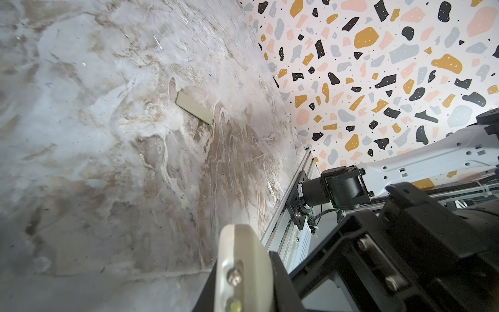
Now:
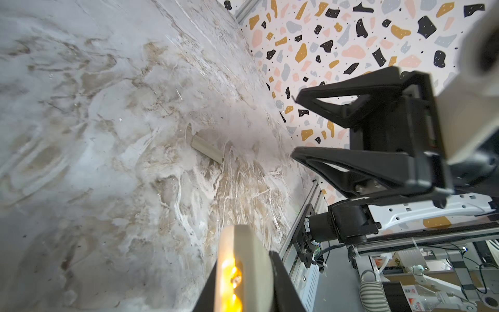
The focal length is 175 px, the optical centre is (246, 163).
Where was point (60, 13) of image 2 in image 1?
out of view
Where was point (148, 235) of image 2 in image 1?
[132, 198]
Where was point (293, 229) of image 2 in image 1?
[286, 195]
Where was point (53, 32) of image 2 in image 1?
out of view
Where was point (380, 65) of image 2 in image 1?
[382, 20]
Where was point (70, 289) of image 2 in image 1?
[41, 255]
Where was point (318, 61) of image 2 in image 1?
[315, 15]
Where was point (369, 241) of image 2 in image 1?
[359, 206]
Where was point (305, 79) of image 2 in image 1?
[300, 37]
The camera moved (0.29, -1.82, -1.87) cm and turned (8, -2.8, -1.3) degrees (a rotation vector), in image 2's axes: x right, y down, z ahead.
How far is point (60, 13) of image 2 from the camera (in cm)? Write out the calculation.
Same point in image 1: out of view, so can't triangulate
Depth ≈ 18.7 cm
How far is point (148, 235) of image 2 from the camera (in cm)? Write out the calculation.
Same point in image 1: (132, 198)
Lens distortion: small, but non-square pixels can throw off triangulation
Depth ≈ 17.4 cm
